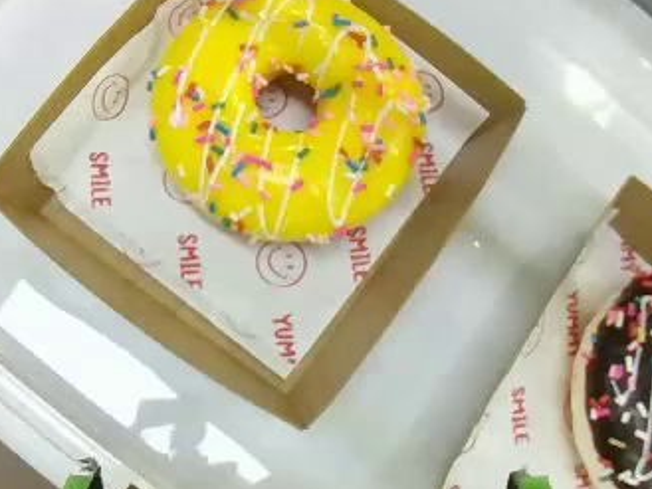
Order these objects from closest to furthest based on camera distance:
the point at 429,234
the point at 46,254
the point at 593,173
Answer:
the point at 46,254, the point at 429,234, the point at 593,173

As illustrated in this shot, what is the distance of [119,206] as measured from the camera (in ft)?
0.80

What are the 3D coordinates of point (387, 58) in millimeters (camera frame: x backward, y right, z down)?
(-242, 22, -64)

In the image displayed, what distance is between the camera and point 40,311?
231 mm

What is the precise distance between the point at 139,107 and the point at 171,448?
0.396 feet

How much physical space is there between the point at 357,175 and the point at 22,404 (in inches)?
5.09

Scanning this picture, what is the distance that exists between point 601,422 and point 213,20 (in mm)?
190

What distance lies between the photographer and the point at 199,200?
0.23m

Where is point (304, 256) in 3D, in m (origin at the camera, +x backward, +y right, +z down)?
(-0.252, -0.008, 0.004)

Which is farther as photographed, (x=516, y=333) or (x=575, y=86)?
(x=575, y=86)

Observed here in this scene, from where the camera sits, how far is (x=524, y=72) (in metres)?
0.29

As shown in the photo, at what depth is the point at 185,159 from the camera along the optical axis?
22.6cm

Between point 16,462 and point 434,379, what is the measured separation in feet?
0.50

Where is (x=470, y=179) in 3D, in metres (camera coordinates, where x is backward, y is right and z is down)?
(-0.249, 0.051, -0.023)

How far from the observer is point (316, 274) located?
0.827ft

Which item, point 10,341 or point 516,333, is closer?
point 10,341

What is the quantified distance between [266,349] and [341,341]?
2.6cm

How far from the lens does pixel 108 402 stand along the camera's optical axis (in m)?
0.23

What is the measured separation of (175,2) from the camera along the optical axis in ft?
0.80

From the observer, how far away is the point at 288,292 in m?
0.25

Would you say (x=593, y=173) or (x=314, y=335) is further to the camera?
(x=593, y=173)

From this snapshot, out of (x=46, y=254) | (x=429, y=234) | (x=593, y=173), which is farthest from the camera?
(x=593, y=173)
